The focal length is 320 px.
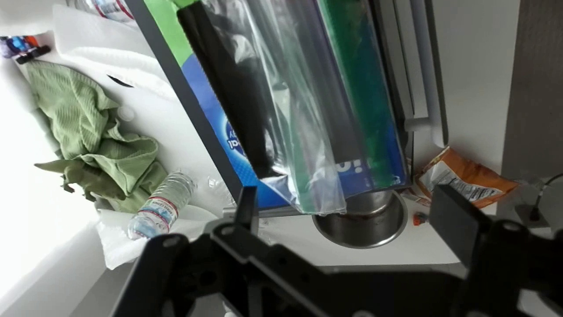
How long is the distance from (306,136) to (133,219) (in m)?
0.419

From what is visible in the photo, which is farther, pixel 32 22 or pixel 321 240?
pixel 321 240

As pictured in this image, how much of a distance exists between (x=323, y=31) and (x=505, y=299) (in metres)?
0.157

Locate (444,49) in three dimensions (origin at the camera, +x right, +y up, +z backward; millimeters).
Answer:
(216, 148, -433)

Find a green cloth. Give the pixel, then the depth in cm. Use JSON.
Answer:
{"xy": [93, 119], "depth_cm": 56.0}

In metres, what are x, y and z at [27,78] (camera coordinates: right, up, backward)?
(-0.461, 0.148, -0.582)

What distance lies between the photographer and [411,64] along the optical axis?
450 millimetres

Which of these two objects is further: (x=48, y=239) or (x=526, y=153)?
(x=526, y=153)

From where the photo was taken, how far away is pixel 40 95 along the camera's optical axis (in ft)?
1.941

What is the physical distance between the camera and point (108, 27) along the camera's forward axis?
0.446m

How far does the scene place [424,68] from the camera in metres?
0.263

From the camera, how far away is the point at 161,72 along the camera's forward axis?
15.60 inches

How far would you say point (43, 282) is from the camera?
1.983ft

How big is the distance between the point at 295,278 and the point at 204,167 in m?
0.545

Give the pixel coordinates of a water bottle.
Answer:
[161,207]

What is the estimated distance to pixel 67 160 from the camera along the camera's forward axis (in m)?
0.600

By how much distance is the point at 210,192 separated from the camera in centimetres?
63.6

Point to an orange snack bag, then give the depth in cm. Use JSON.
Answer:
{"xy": [471, 178], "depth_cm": 49.4}

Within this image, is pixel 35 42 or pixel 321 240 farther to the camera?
pixel 321 240

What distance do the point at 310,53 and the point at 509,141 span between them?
1370 millimetres

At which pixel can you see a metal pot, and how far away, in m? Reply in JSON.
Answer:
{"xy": [365, 225], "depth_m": 0.571}
